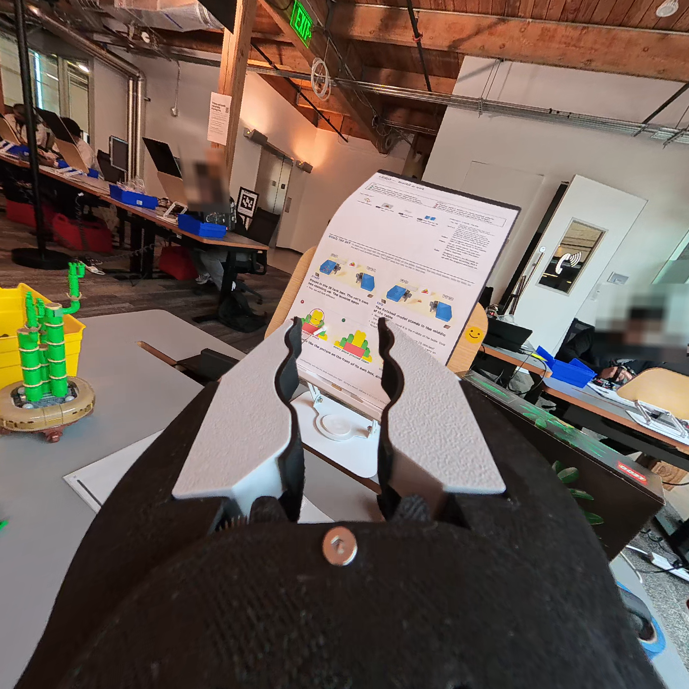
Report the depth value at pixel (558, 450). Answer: 0.27 m
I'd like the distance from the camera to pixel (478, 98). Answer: 3.44 m
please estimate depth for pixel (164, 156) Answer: 2.06 m
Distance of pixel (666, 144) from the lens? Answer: 3.09 m
